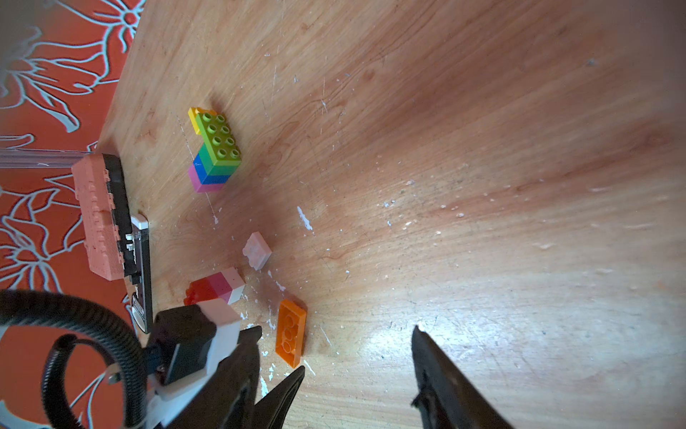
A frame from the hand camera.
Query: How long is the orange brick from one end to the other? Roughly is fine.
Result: 7 cm
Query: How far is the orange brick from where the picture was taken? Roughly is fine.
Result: 26 cm
